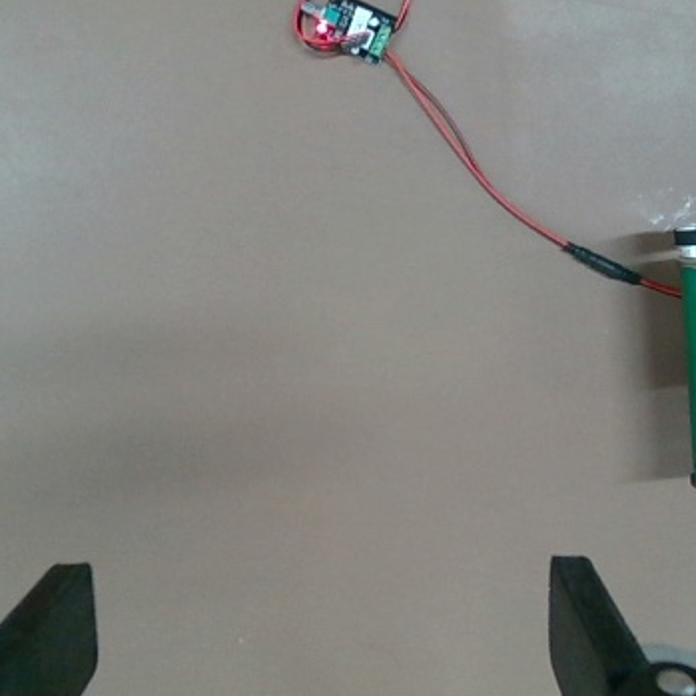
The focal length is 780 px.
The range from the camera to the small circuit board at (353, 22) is 53 centimetres.
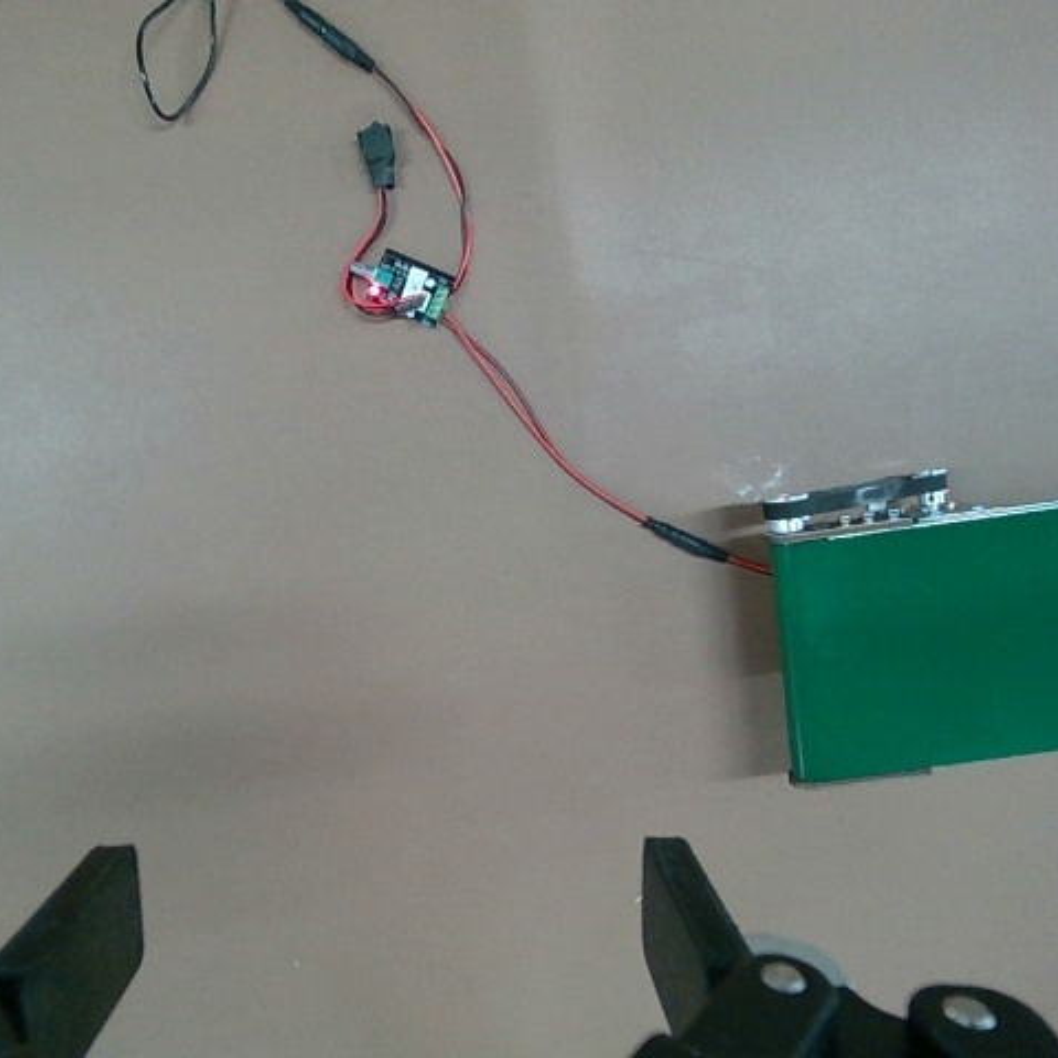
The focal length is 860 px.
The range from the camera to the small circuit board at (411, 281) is 54 centimetres.
